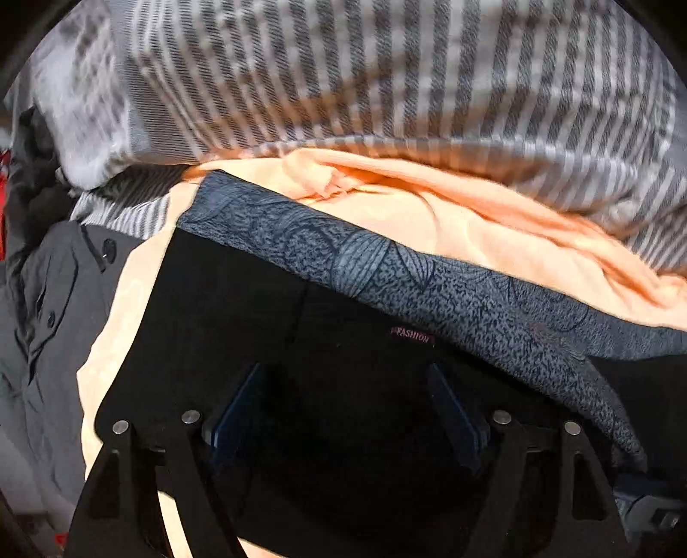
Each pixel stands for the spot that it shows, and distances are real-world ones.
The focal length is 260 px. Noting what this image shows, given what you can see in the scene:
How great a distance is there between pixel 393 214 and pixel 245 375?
0.337 feet

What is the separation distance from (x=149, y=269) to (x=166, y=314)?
0.040m

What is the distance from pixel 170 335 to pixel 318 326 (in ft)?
0.282

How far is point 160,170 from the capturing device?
159 mm

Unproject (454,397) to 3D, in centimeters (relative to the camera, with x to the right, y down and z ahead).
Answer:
(3.7, 3.6, 8.0)

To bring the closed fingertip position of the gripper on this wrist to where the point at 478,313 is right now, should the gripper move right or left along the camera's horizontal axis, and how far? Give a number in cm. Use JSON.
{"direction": "right", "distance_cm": 5.7}

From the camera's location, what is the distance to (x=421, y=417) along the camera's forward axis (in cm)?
10.2

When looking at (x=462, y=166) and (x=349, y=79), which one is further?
(x=462, y=166)

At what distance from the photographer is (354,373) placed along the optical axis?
112 mm

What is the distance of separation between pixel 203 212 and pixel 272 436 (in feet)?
0.432

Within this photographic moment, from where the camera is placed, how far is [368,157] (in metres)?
0.129

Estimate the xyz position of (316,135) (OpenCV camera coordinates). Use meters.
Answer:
(-0.016, -0.086, 0.126)

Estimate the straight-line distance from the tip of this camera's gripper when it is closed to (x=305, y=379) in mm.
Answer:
26

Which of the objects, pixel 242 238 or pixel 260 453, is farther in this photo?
pixel 242 238

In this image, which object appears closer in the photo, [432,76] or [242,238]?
[432,76]

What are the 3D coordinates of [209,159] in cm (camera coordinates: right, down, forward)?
(-9.3, -9.1, 14.7)

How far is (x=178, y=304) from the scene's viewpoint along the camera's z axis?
0.425 ft

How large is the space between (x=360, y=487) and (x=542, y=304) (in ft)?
0.406

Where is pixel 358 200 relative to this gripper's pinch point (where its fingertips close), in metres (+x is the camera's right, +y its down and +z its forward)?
(0.007, -0.084, 0.005)

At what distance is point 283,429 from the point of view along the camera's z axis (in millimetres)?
102

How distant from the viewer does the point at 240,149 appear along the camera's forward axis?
0.456 feet

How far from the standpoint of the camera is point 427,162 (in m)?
0.125

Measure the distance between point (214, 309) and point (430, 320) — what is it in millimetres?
107

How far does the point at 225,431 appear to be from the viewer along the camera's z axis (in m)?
0.069

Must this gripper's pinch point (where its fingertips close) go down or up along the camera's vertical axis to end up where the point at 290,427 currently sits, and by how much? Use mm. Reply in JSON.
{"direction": "down", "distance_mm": 24}
